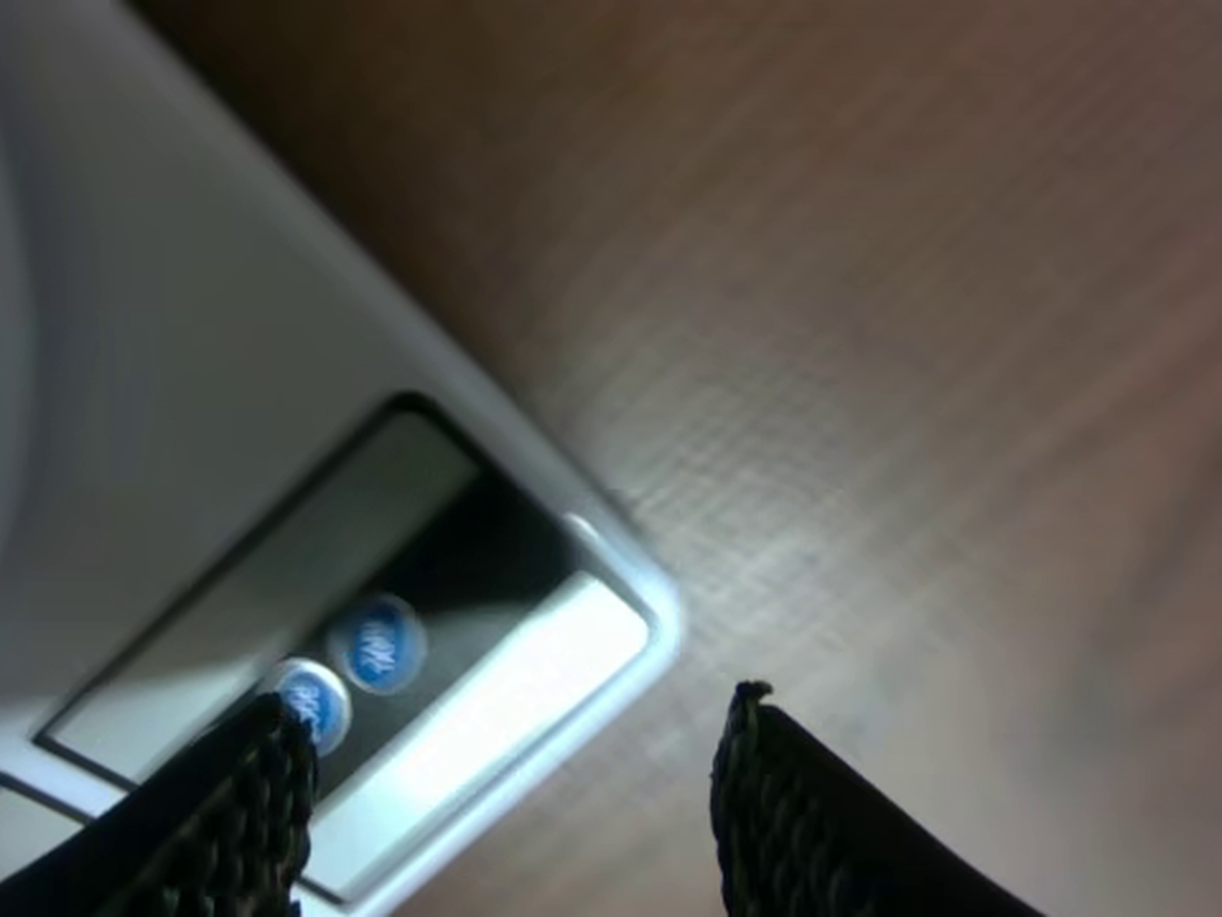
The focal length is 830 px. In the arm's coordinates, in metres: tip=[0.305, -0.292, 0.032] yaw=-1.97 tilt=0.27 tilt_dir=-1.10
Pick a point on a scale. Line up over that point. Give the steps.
Scale: pixel (304, 510)
Spot straight below the gripper: (489, 662)
Error right in the image ≈ -0.023 m
Error up in the image ≈ 0.025 m
Image right, in the arm's axes = (cos(yaw), sin(yaw)) = (cos(-1.97), sin(-1.97)) = (-0.389, -0.921)
Image up, in the arm's axes = (-sin(yaw), cos(yaw)) = (0.921, -0.389)
Move = error right * image right + error up * image up = -0.023 * (-0.389, -0.921) + 0.025 * (0.921, -0.389) = (0.032, 0.011) m
Goal = tip + move = (0.305, -0.292) + (0.032, 0.011) = (0.337, -0.281) m
Distance to move = sqrt(0.032^2 + 0.011^2) = 0.034 m
Already lined up (within 0.02 m)? 0.034 >= 0.02, so no
